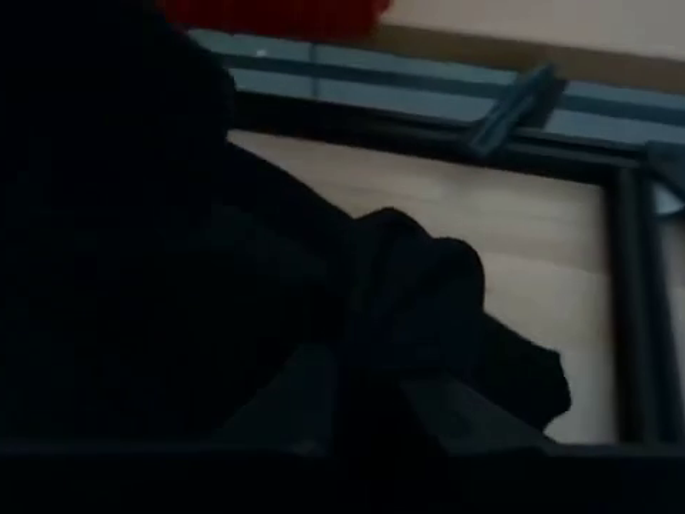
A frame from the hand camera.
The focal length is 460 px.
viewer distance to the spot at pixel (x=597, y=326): 0.25 m
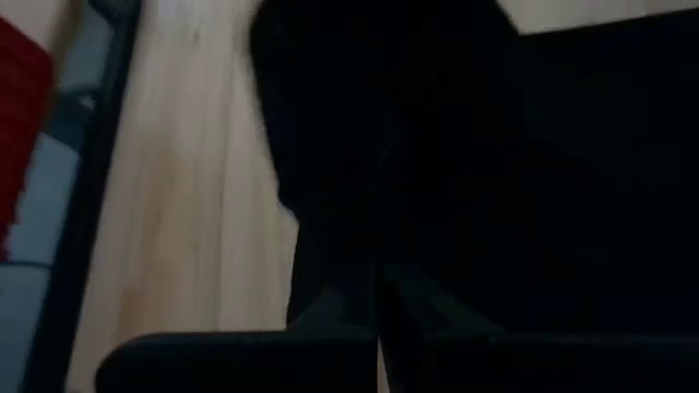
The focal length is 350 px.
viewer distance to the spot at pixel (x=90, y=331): 0.29 m
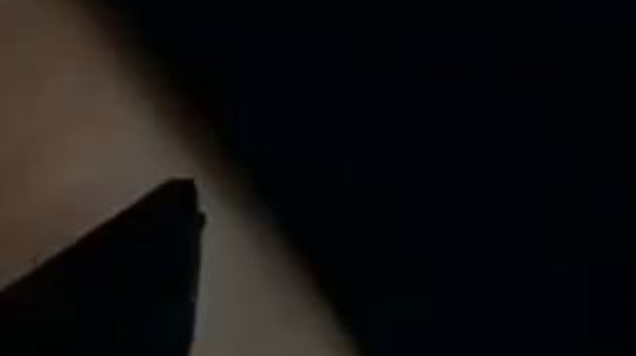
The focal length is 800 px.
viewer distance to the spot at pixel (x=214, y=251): 0.14 m
